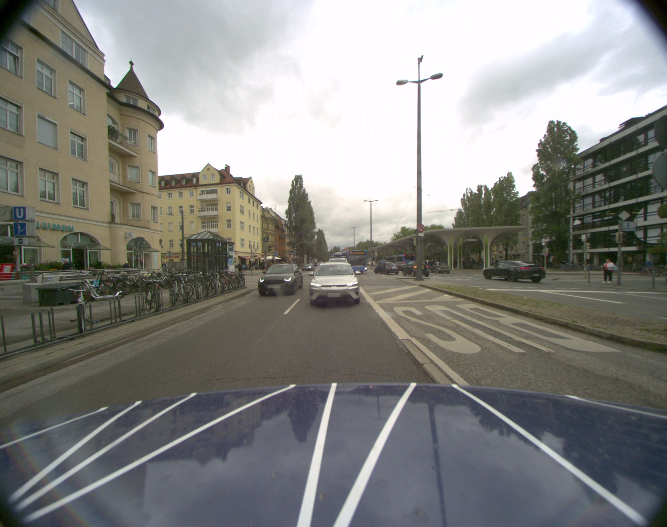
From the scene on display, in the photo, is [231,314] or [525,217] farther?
[525,217]

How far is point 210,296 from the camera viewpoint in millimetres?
11769

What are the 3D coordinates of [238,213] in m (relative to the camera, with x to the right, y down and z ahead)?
(-19.82, -10.75, 48.29)

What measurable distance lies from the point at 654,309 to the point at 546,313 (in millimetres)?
4865

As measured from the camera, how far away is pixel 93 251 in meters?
19.7

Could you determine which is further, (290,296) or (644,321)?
(290,296)

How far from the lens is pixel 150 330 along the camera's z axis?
5.79 metres

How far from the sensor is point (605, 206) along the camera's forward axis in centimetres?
3943

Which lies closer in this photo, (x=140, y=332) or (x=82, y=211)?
(x=140, y=332)

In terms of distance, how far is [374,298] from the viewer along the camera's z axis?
33.3 ft

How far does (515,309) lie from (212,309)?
990 centimetres

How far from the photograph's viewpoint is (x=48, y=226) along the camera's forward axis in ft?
54.0

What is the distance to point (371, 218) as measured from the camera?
5034 centimetres

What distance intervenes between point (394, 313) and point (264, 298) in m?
6.62

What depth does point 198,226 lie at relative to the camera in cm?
4896

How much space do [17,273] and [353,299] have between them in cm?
1765

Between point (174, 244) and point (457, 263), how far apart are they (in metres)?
59.5

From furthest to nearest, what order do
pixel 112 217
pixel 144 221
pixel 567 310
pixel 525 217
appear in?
pixel 525 217 > pixel 144 221 > pixel 112 217 > pixel 567 310

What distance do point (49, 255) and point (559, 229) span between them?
66.6m

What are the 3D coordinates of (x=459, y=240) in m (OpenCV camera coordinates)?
(23.76, -4.86, 44.66)

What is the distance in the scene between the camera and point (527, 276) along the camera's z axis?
15.9 meters

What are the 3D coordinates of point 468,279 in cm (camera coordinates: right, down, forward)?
(1114, 115, 1954)

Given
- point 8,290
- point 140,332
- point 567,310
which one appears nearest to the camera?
point 140,332
